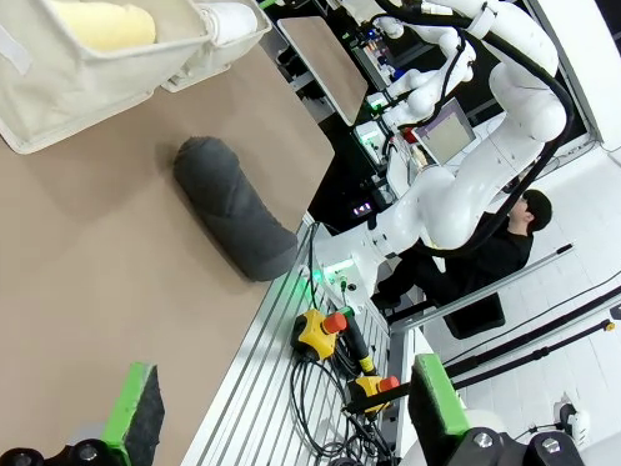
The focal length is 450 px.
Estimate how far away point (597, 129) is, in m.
3.578
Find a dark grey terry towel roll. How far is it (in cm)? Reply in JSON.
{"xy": [225, 200], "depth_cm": 55.1}
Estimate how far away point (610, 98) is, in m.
3.380
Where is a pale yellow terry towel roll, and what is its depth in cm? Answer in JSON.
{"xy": [103, 25], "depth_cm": 45.8}
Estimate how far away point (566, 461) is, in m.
0.082
